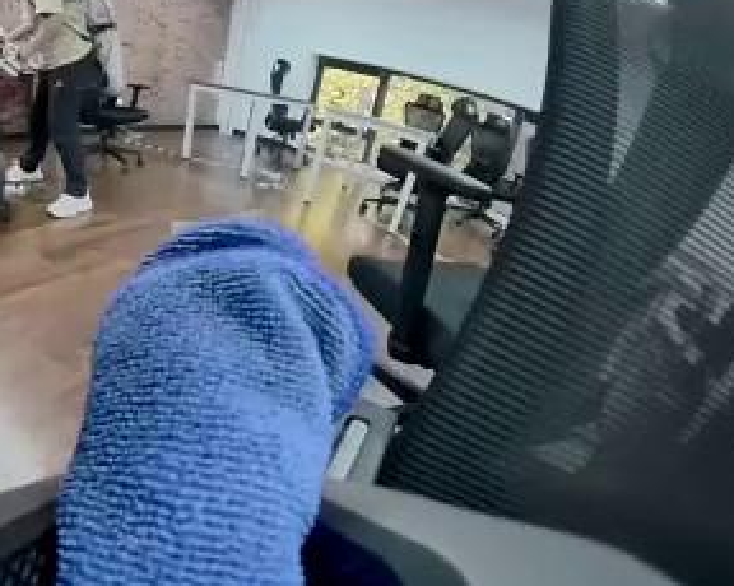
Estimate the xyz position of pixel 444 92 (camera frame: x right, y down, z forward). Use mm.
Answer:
(1050, -2309, 4582)

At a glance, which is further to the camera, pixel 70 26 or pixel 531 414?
pixel 70 26

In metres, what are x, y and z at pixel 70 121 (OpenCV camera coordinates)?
(-1.400, -0.903, 1.418)

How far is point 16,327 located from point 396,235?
103.24 inches

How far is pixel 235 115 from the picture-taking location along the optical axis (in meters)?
4.966

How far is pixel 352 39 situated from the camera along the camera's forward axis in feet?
14.667

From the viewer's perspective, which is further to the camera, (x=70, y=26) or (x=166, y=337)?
(x=70, y=26)

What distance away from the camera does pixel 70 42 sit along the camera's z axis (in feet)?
3.969

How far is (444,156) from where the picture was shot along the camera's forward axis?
127.67 inches

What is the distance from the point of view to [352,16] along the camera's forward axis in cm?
435.2

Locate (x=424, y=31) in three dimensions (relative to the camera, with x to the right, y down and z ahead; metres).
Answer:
(0.885, -2.961, 4.269)

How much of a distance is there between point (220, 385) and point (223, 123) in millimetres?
5879

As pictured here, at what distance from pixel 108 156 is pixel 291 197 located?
164.4 centimetres

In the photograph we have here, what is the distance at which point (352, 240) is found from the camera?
2.615 m

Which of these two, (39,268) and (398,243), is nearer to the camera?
(39,268)

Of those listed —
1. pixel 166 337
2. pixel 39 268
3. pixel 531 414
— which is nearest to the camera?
pixel 166 337

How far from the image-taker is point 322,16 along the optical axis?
4413mm

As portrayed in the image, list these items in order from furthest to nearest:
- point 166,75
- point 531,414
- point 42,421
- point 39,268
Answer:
1. point 166,75
2. point 39,268
3. point 42,421
4. point 531,414

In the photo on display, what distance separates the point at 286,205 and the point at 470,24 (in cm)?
324.6

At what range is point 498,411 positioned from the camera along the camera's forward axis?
192 mm

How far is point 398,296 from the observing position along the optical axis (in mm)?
802

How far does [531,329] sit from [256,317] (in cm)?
15.8

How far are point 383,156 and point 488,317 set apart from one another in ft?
2.145
